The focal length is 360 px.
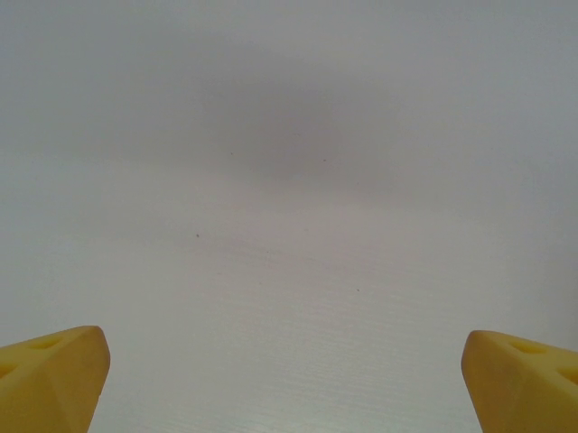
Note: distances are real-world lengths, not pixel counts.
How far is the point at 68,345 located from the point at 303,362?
0.584 feet

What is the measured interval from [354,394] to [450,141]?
0.192 meters

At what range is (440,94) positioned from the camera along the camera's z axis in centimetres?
26.8

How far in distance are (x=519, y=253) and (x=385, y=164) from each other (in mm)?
115

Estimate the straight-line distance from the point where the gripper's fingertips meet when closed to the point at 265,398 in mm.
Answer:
158

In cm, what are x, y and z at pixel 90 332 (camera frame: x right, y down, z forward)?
(-4.8, 2.8, 8.6)

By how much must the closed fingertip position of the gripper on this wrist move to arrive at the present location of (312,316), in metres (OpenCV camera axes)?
(0.016, 0.033, 0.147)

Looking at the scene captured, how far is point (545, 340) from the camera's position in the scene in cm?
24.3

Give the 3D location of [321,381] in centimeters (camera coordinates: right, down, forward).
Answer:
(2.3, 10.7, 22.9)

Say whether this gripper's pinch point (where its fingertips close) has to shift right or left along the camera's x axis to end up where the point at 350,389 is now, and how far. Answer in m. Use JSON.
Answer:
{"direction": "right", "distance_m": 0.040}

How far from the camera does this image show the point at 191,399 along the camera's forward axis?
8.89 inches

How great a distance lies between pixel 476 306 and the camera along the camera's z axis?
24.6 cm

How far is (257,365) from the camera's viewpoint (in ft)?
0.756

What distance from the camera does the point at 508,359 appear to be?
7.6 centimetres

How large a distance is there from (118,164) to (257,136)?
0.338ft

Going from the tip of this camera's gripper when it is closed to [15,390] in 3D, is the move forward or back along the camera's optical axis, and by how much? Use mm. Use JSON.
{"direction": "back", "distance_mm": 30}

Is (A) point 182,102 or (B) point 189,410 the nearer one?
(B) point 189,410

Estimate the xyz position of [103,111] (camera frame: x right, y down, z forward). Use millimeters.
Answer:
(-135, -78, 261)

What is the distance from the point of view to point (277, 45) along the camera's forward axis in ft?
0.888

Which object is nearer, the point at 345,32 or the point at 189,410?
the point at 189,410

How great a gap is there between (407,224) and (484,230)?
5.6 centimetres

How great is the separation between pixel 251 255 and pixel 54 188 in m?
0.150

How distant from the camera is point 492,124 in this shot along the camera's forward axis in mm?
266

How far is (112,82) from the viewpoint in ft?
0.862
